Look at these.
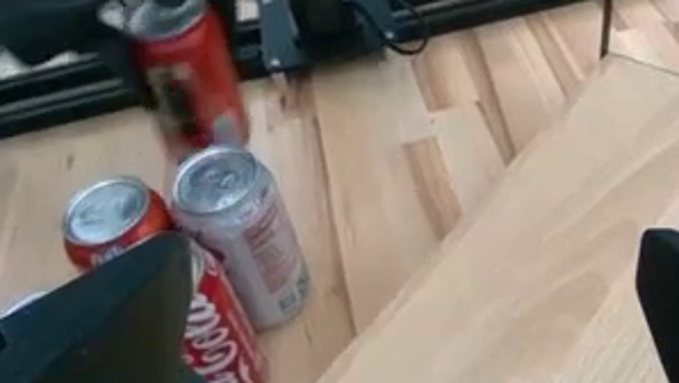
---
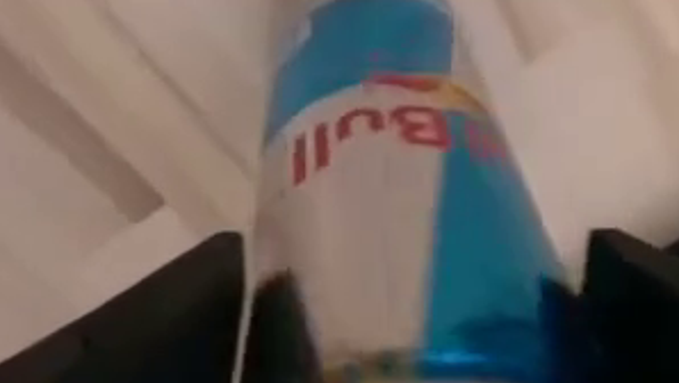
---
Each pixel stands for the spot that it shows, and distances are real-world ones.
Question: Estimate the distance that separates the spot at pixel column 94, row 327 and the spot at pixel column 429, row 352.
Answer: approx. 3.4 cm

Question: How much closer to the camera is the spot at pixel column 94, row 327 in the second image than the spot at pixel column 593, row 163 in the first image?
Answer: 42.6 cm

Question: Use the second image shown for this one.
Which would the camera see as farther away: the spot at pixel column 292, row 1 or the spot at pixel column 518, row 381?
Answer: the spot at pixel column 292, row 1

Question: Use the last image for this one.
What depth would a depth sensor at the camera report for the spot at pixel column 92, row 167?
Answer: approx. 21.6 cm

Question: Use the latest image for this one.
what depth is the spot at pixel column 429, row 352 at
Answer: approx. 7.8 cm

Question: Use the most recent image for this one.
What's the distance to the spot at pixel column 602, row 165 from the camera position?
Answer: approx. 23.4 cm

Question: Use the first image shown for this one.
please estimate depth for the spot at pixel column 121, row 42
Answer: approx. 42.6 cm

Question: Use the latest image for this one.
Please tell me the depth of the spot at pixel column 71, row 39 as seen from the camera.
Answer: approx. 19.3 cm

